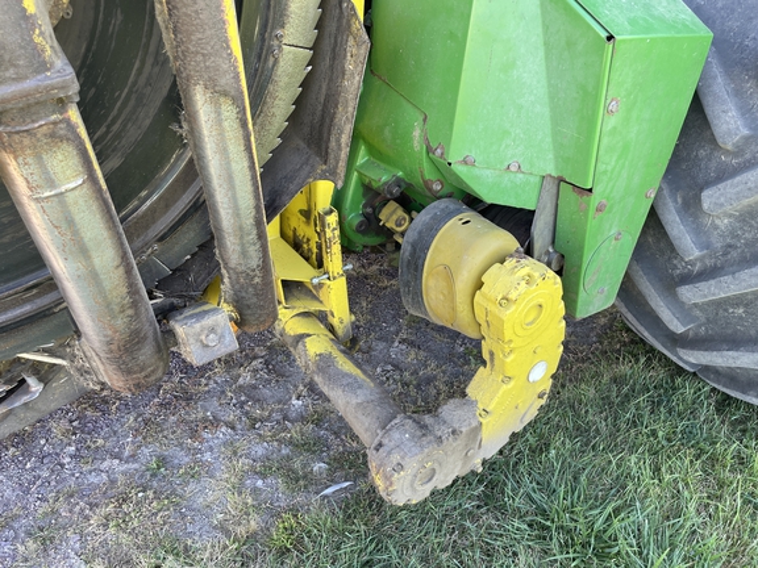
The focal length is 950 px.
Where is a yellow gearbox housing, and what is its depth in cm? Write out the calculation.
Position in the image: (487, 310)
Opposite edges: (437, 203), (534, 413)
Apparent size = √((534 − 437)² + (413 − 203)²) = 231 px
True size ≈ 38.3 cm
Distance from the camera = focal length × true size ÷ apparent size = 950 × 38.3 ÷ 231 = 157.5 cm
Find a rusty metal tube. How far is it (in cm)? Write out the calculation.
Position in the image: (338, 376)
Opposite edges: (288, 318), (383, 429)
Apparent size = √((383 − 288)² + (429 − 318)²) = 146 px
True size ≈ 24.8 cm
Distance from the camera = focal length × true size ÷ apparent size = 950 × 24.8 ÷ 146 = 161.4 cm
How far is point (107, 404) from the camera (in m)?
1.978
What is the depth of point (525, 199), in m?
1.547
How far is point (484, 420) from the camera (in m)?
1.570
